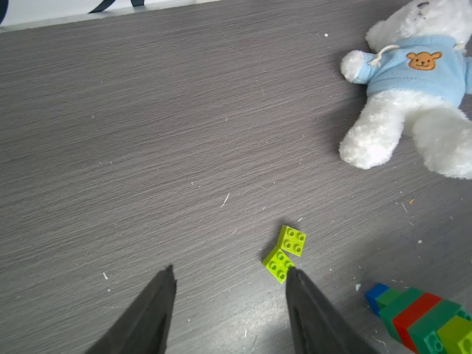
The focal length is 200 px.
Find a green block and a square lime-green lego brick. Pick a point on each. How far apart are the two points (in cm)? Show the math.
Green block: at (407, 298), depth ~ 26.3 cm
Square lime-green lego brick: at (277, 262), depth ~ 27.8 cm
Difference in the image plane ~ 17.3 cm
Depth difference = 27.8 - 26.3 = 1.5 cm
Distance = sqrt(difference in the image plane**2 + depth difference**2) = sqrt(17.3**2 + 1.5**2) = 17.4 cm
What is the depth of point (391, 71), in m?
0.302
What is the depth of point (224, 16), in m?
0.370
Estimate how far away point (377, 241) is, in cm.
32.4
